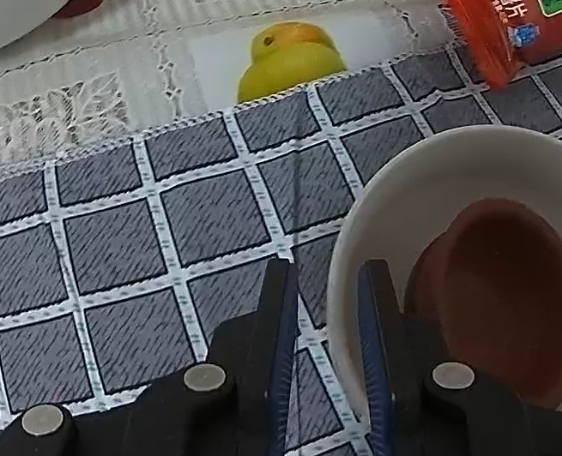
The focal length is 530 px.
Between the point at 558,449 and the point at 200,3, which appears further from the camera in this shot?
the point at 200,3

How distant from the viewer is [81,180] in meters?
0.22

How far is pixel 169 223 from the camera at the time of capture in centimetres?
21.1

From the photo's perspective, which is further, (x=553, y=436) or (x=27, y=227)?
(x=27, y=227)

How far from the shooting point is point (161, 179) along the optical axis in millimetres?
218

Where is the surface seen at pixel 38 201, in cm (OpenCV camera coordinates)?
(-10.4, -0.8, 20.9)

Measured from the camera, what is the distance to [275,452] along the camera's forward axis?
7.5 centimetres

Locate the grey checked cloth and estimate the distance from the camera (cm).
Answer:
(77, 233), 20.7 cm

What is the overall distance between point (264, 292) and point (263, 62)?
0.16m

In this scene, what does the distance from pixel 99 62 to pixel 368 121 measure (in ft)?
0.43

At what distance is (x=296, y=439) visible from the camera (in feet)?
0.60

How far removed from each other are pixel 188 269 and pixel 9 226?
8.1 centimetres

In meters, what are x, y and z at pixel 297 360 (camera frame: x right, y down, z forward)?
(0.005, 0.050, 0.194)

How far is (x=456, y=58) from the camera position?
250mm

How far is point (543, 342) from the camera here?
0.16m

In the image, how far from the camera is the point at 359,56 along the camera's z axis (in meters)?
0.25

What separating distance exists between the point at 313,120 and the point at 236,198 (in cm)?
5.1

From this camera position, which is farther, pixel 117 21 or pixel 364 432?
pixel 117 21
